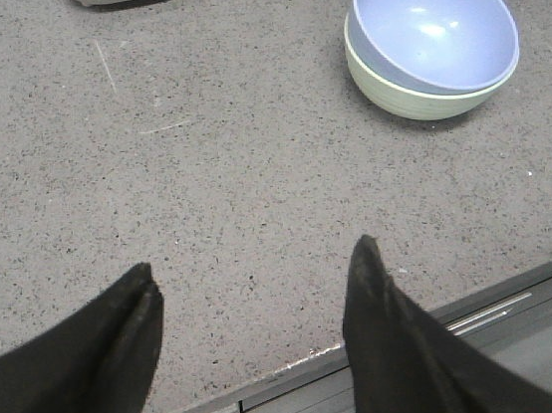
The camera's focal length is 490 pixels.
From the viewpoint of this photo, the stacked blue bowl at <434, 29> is 43.3 cm away.
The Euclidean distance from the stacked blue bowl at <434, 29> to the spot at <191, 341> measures 33.3 cm.
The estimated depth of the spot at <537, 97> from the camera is 42.7 cm.
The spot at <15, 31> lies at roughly 44.8 cm from the camera.
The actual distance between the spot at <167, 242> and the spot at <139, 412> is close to 24.3 cm.
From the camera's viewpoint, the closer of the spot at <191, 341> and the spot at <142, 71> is the spot at <191, 341>.
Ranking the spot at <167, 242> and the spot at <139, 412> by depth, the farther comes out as the spot at <167, 242>.
